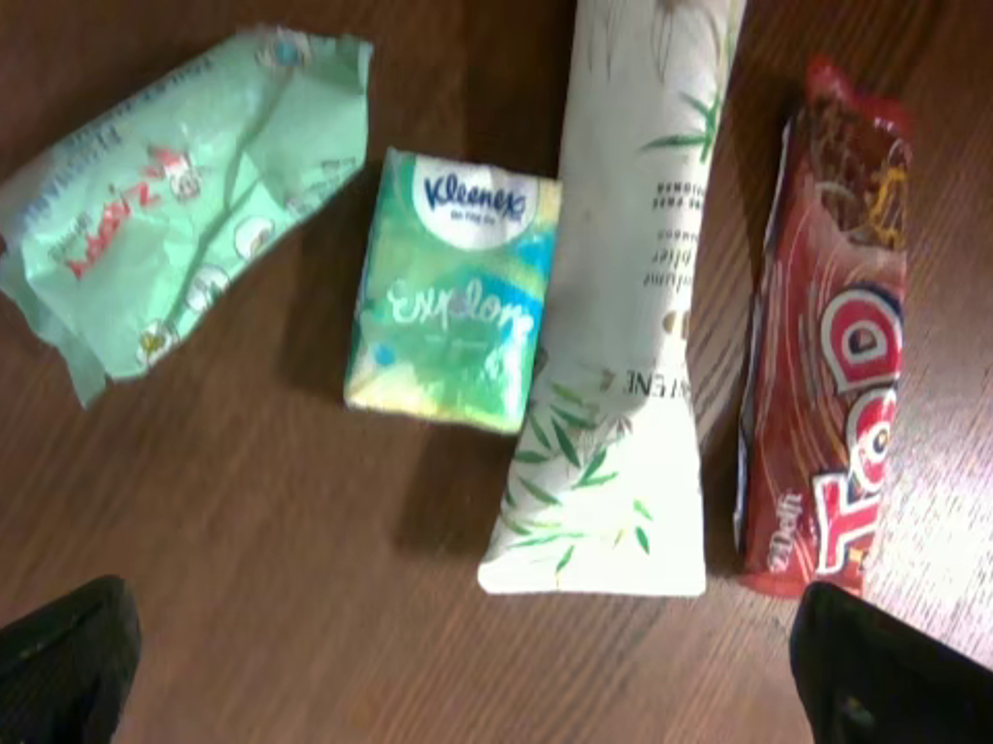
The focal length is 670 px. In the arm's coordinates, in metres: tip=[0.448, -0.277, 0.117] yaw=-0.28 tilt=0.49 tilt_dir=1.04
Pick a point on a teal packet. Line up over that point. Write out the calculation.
Teal packet: at (143, 213)
Spot straight below the gripper: (413, 493)
Error right in the image ≈ -0.069 m
Error up in the image ≈ 0.076 m
Image right, in the arm's axes = (cos(yaw), sin(yaw)) = (cos(-0.28), sin(-0.28)) = (0.961, -0.276)
Image up, in the arm's axes = (-sin(yaw), cos(yaw)) = (0.276, 0.961)
Move = error right × image right + error up × image up = -0.069 × (0.961, -0.276) + 0.076 × (0.276, 0.961) = (-0.045, 0.092) m
New position = tip + move = (0.448, -0.277) + (-0.045, 0.092) = (0.403, -0.185) m
Length of the move = √((-0.045)² + 0.092²) = 0.102 m
Lined up already (within 0.02 m)? 0.102 ≥ 0.02, so no
